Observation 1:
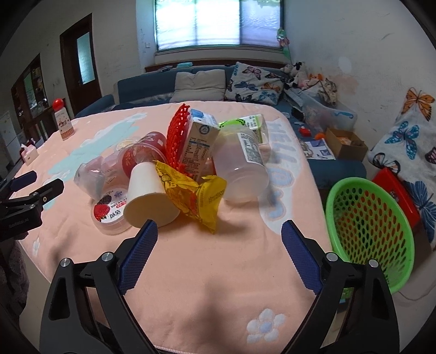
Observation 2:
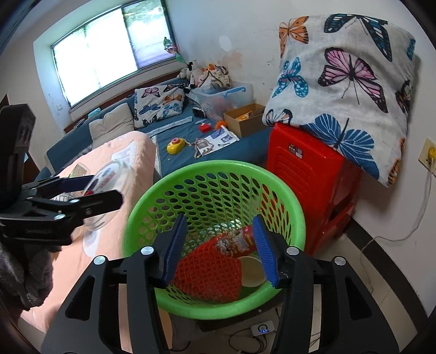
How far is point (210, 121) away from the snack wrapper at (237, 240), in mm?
1062
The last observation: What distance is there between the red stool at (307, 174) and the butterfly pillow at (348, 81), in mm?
287
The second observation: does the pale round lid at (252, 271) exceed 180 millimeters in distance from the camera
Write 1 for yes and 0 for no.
1
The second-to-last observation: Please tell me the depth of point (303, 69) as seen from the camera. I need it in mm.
1382
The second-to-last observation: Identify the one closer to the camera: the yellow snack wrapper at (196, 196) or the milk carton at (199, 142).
yellow snack wrapper
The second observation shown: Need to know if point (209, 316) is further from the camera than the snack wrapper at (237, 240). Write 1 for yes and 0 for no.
0
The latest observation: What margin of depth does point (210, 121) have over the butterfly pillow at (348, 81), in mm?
948
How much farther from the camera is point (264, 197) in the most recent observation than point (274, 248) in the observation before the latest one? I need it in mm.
104
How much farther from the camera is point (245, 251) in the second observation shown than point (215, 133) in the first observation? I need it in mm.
84
